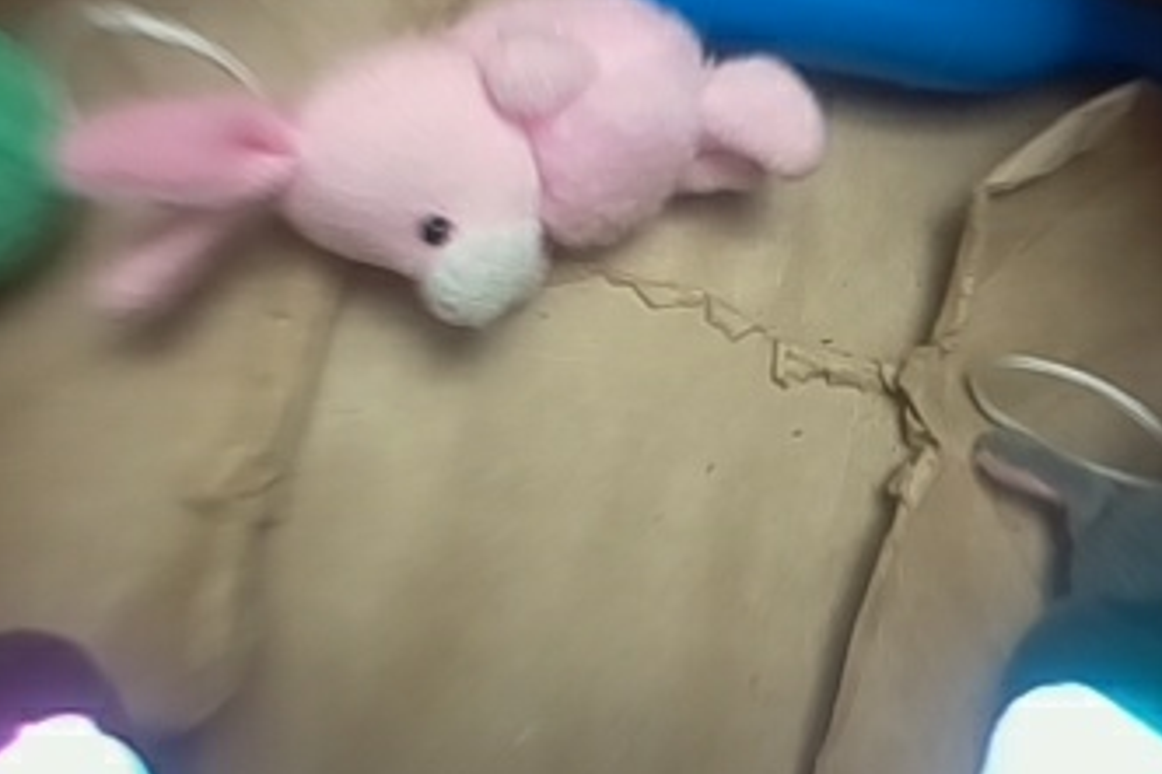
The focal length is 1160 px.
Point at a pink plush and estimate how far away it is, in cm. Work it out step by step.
Location: (467, 173)
Edges: (109, 270), (796, 74)
Apparent size = √((796 − 109)² + (270 − 74)²) = 714 px
Real size ≈ 12.1 cm
Distance from the camera = focal length × real size ÷ apparent size = 1160 × 12.1 ÷ 714 = 19.7 cm
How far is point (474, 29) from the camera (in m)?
0.192
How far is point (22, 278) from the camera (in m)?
0.213
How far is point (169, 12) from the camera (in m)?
0.217
